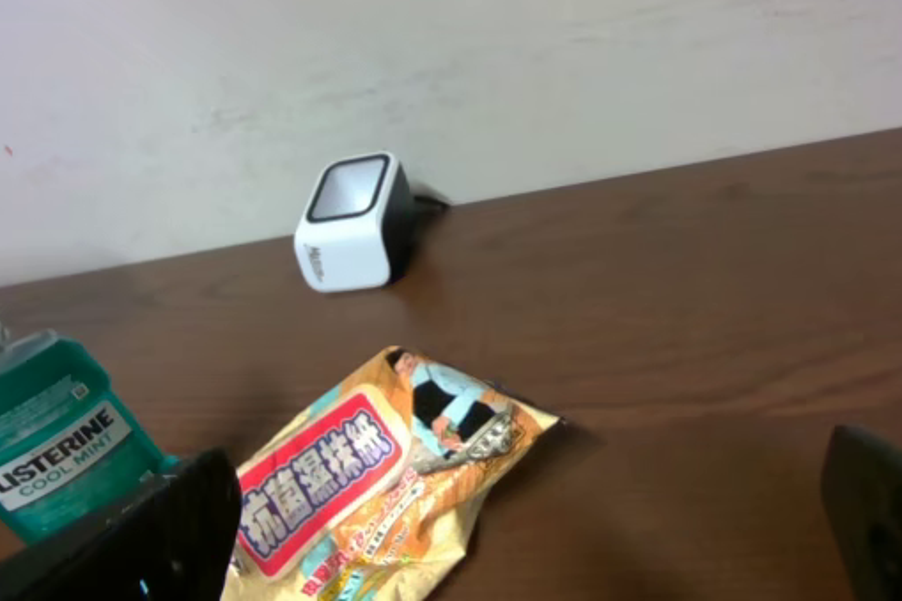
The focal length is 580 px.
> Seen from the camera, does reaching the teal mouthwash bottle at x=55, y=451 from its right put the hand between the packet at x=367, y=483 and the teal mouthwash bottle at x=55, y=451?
yes
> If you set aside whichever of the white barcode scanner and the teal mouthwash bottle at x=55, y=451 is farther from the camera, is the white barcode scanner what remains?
no
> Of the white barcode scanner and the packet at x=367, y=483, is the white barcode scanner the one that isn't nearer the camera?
yes
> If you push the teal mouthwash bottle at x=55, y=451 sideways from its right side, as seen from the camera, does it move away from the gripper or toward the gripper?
away from the gripper
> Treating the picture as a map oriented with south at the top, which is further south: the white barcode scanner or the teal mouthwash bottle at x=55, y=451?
the white barcode scanner
